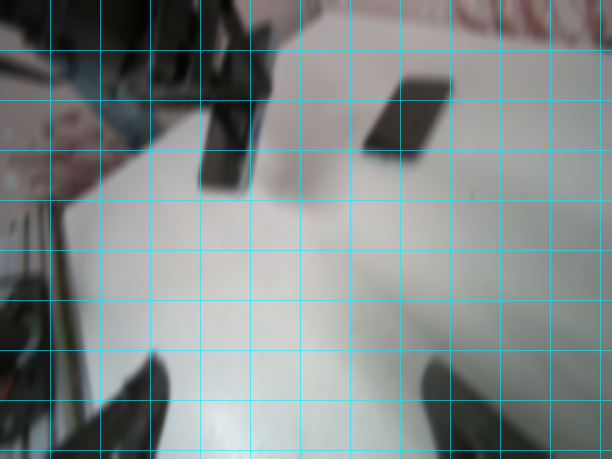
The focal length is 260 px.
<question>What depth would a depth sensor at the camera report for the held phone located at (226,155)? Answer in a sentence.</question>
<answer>Its depth is about 23.2 centimetres.</answer>
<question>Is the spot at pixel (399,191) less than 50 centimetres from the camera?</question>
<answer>yes</answer>
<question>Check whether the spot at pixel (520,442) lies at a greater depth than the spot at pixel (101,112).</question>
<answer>no</answer>
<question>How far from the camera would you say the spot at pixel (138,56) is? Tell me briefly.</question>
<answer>Around 15.2 centimetres.</answer>
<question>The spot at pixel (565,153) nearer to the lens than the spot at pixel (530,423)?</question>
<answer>no</answer>
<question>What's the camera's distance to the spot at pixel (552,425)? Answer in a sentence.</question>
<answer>The camera is 18.0 centimetres from the spot at pixel (552,425).</answer>
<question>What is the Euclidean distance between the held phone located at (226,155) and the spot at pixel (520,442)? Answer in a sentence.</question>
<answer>That's roughly 23.6 centimetres.</answer>
